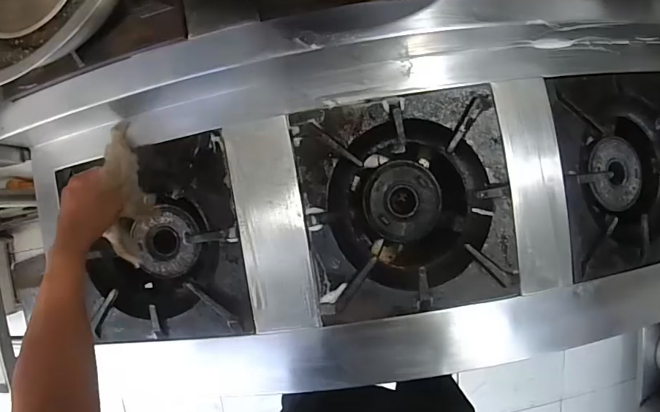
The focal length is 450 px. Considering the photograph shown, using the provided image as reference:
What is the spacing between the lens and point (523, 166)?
613 millimetres

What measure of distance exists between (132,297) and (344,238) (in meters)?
0.350

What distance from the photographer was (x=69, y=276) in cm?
43.3

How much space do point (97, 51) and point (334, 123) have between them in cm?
34.1

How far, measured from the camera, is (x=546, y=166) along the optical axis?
61.2 cm

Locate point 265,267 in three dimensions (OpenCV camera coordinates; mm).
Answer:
(-92, 87, 634)

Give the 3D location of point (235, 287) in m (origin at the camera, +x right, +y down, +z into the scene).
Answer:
(-0.136, 0.118, 0.632)

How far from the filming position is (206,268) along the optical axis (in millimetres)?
677

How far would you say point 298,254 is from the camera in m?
0.628

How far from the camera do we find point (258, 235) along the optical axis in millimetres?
632

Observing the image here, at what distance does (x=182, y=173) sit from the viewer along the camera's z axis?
0.628 m

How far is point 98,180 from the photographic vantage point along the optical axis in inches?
20.97

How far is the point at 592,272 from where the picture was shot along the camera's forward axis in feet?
1.952

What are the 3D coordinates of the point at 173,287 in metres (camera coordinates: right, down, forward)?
(-0.276, 0.146, 0.755)
